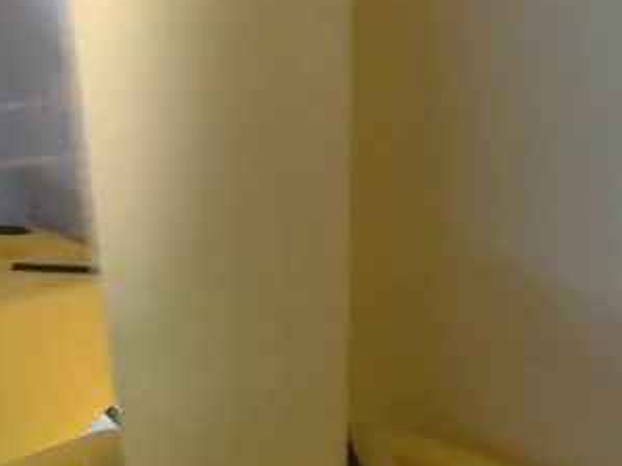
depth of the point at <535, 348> 81 millimetres
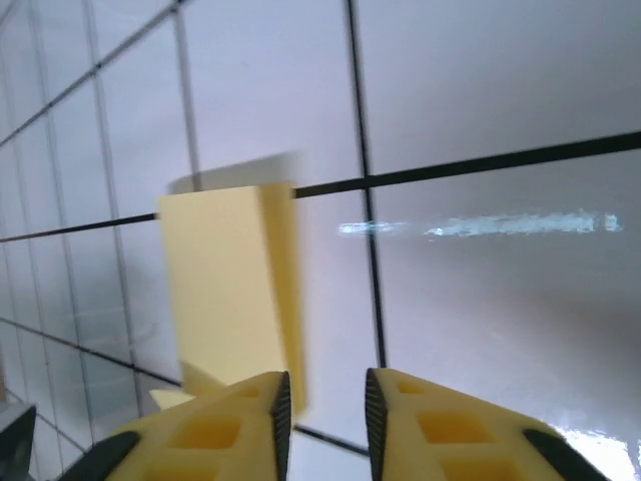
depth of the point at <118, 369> 287 millimetres
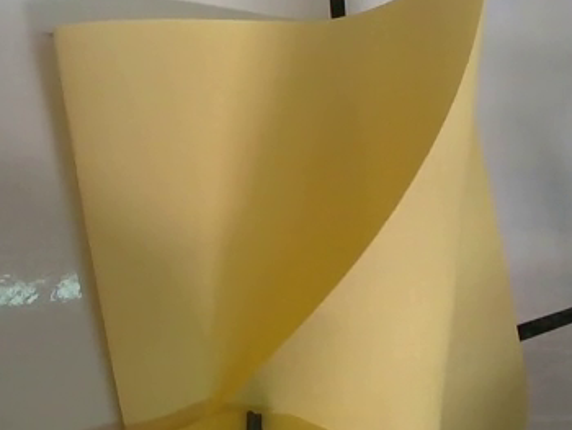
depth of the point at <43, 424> 78 millimetres
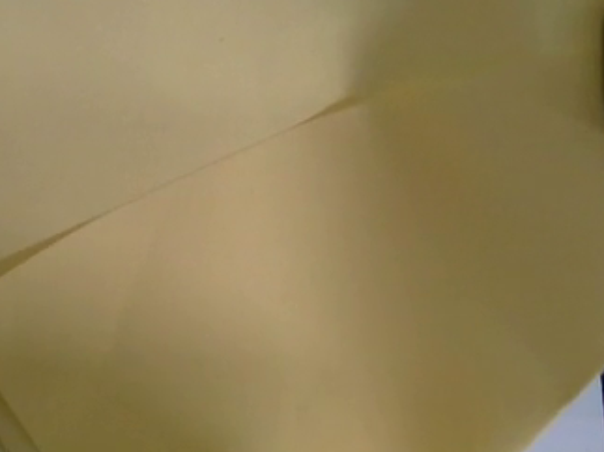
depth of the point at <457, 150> 134 millimetres
